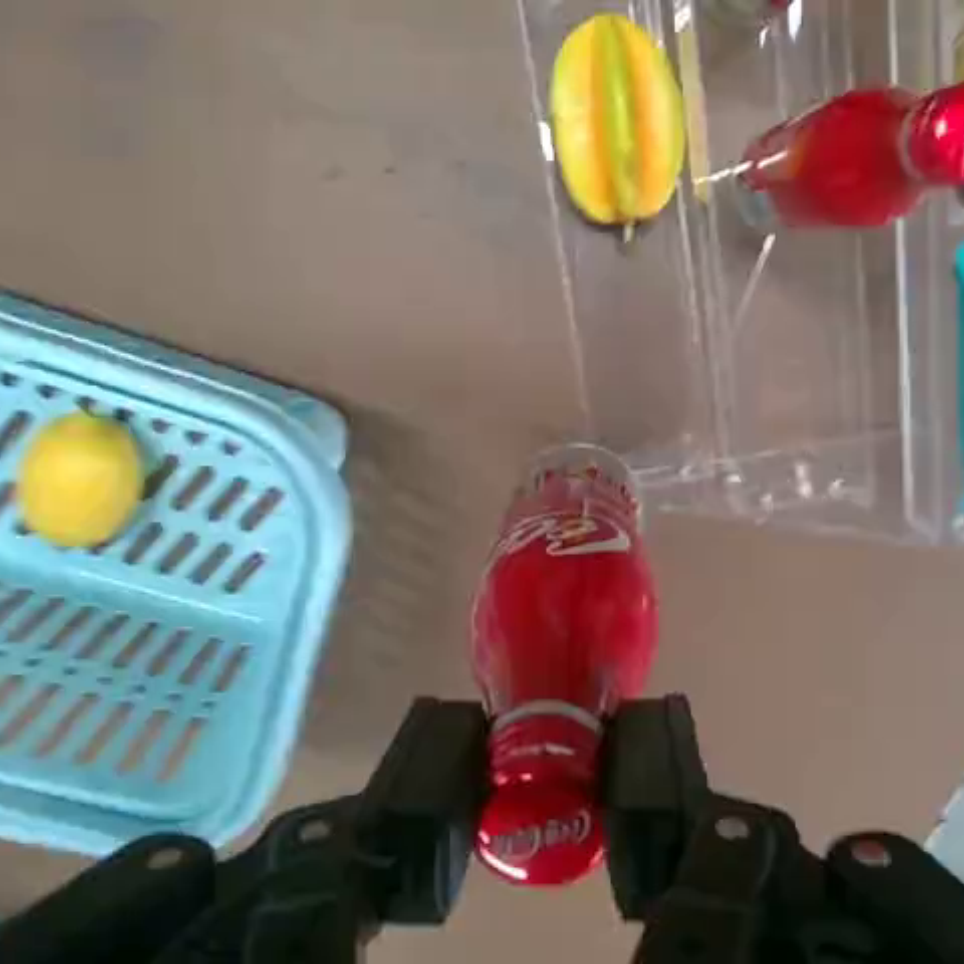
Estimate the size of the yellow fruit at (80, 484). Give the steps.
Real size ≈ 8.0 cm
Endpoints: (80, 410), (80, 547)
Size in pixels = 547 - 410 = 137 px
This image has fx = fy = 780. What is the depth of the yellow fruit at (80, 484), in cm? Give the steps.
Depth = focal length · real size / size in pixels = 780 · 8.0 / 137 = 45.5 cm
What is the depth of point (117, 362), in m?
0.30
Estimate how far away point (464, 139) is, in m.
0.45
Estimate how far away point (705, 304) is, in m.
0.49
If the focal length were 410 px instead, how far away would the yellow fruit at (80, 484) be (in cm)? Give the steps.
Depth = focal length · real size / size in pixels = 410 · 8.0 / 137 = 23.9 cm
